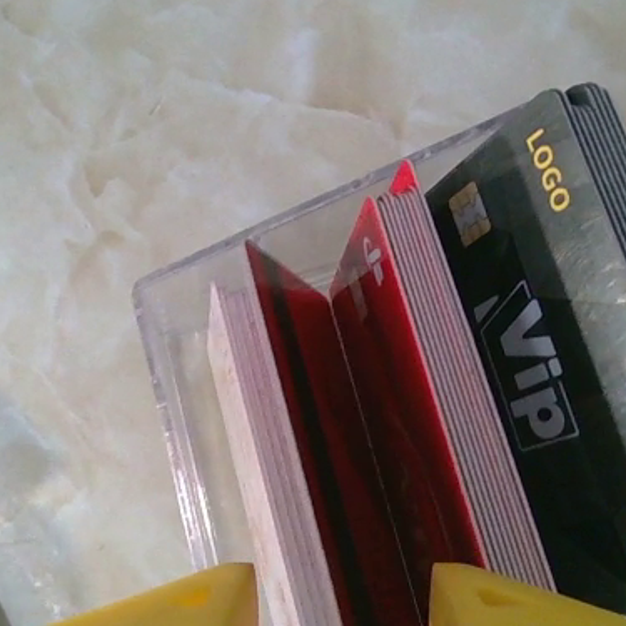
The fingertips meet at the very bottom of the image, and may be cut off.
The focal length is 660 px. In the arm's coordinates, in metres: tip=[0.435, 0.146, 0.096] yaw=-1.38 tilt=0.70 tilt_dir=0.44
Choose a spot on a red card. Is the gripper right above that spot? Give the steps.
Red card: pixel (391, 411)
Where the gripper would land: (377, 573)
Offset right in the image ≈ 0.004 m
Offset up in the image ≈ 0.030 m
Image right, in the arm's axes = (cos(yaw), sin(yaw)) = (cos(-1.38), sin(-1.38)) = (0.190, -0.982)
Image up, in the arm's axes = (-sin(yaw), cos(yaw)) = (0.982, 0.190)
Move = offset right * image right + offset up * image up = 0.004 * (0.190, -0.982) + 0.030 * (0.982, 0.190) = (0.030, 0.002) m
New position = tip + move = (0.435, 0.146) + (0.030, 0.002) = (0.465, 0.148) m
Length of the move = sqrt(0.030^2 + 0.002^2) = 0.030 m
Lined up (within 0.02 m)? 0.030 >= 0.02, so no
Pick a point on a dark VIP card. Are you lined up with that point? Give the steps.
Dark VIP card: pixel (558, 361)
Where the gripper would land: (377, 573)
Offset right in the image ≈ 0.034 m
Offset up in the image ≈ 0.037 m
Image right, in the arm's axes = (cos(yaw), sin(yaw)) = (cos(-1.38), sin(-1.38)) = (0.190, -0.982)
Image up, in the arm's axes = (-sin(yaw), cos(yaw)) = (0.982, 0.190)
Move = offset right * image right + offset up * image up = 0.034 * (0.190, -0.982) + 0.037 * (0.982, 0.190) = (0.043, -0.026) m
New position = tip + move = (0.435, 0.146) + (0.043, -0.026) = (0.478, 0.120) m
Length of the move = sqrt(0.043^2 + (-0.026)^2) = 0.050 m
Lined up (within 0.02 m)? 0.050 >= 0.02, so no
